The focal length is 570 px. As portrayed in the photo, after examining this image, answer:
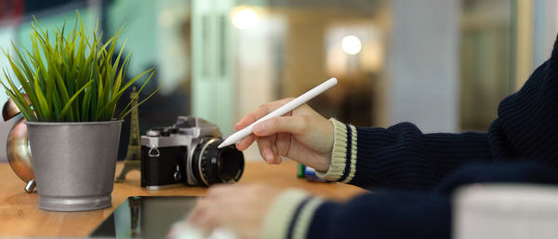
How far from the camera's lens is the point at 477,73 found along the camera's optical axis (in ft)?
13.3

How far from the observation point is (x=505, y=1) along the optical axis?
340cm

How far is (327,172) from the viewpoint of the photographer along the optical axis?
85 centimetres

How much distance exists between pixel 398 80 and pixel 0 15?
83.3 inches

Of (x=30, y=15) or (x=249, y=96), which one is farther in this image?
(x=249, y=96)

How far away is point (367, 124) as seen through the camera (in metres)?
6.70

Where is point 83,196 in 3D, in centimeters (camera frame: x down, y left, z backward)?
(11, 27, -77)

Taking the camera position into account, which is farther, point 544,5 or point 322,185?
point 544,5

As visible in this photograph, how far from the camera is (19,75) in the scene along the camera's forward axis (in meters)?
0.75

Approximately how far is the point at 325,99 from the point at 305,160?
18.7 feet

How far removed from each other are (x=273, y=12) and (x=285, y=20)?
3559 mm

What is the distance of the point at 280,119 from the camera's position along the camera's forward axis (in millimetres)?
830

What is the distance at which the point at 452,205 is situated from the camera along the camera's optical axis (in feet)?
1.53

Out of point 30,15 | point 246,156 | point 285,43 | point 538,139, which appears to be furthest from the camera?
point 285,43

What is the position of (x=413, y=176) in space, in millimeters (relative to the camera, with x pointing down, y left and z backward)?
(83, -196, -826)

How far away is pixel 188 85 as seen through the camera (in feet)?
8.72

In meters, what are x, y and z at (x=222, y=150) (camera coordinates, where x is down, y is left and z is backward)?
(0.05, 0.10, -0.99)

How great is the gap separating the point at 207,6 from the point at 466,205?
2441mm

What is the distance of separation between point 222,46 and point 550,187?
236 cm

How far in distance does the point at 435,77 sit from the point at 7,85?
2523mm

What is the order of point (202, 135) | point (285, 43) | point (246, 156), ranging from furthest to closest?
point (285, 43) → point (246, 156) → point (202, 135)

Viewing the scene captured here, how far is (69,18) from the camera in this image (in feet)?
7.54

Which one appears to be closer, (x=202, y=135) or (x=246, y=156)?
(x=202, y=135)
